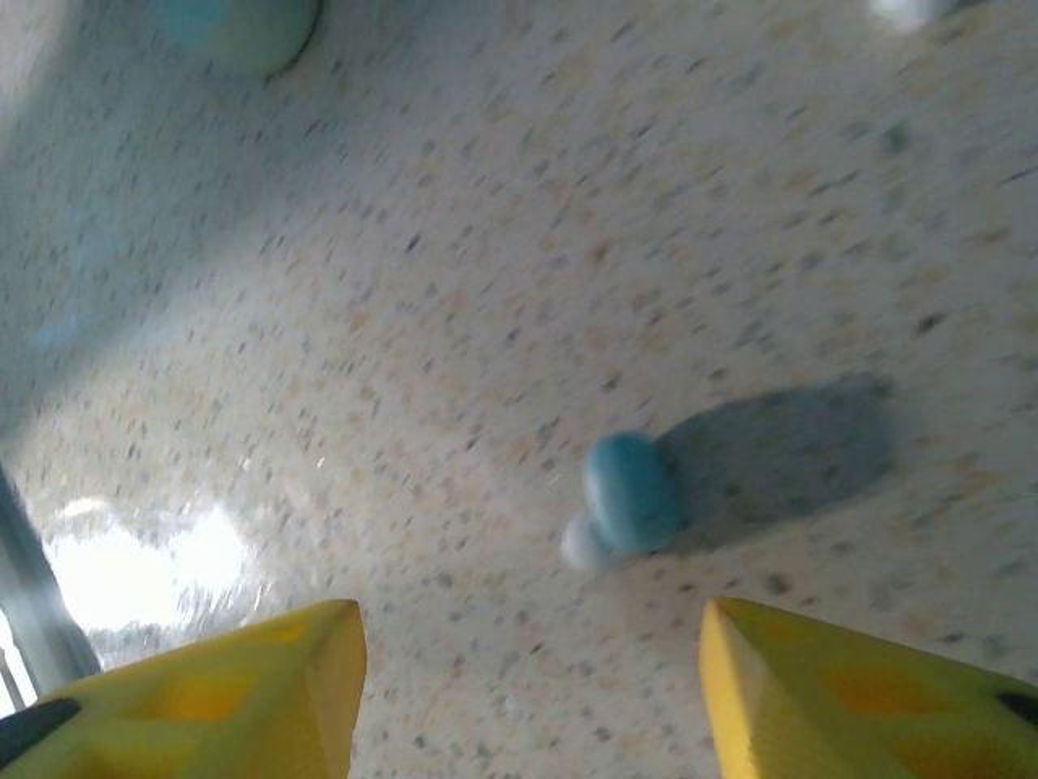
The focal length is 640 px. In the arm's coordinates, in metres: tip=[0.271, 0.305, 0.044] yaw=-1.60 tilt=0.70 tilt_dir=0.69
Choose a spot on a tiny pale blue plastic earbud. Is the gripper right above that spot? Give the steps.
Tiny pale blue plastic earbud: at (633, 518)
Spot straight below the gripper: (614, 581)
Offset right in the picture ≈ 0.008 m
Offset up in the picture ≈ 0.014 m
Picture right, in the arm's axes = (cos(yaw), sin(yaw)) = (cos(-1.60), sin(-1.60)) = (-0.029, -1.000)
Picture up, in the arm's axes = (-sin(yaw), cos(yaw)) = (1.000, -0.029)
Move = offset right × picture right + offset up × picture up = 0.008 × (-0.029, -1.000) + 0.014 × (1.000, -0.029) = (0.014, -0.008) m
New position = tip + move = (0.271, 0.305) + (0.014, -0.008) = (0.285, 0.297) m
Distance to move = √(0.014² + (-0.008)²) = 0.016 m
Lined up (within 0.02 m)? 0.016 < 0.02, so yes
